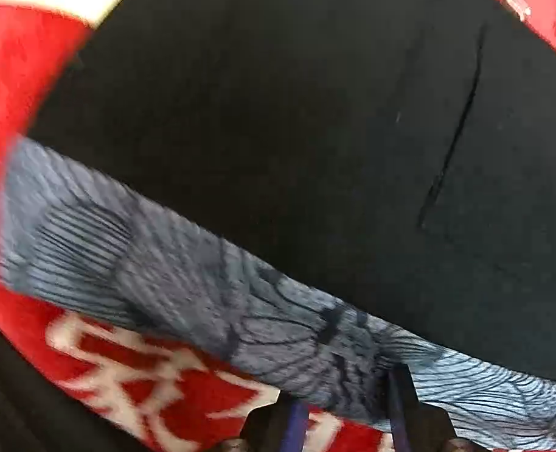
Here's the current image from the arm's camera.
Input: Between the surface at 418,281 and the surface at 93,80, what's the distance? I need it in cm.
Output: 12.9 centimetres
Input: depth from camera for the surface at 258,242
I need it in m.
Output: 0.111 metres
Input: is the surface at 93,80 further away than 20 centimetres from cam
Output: no
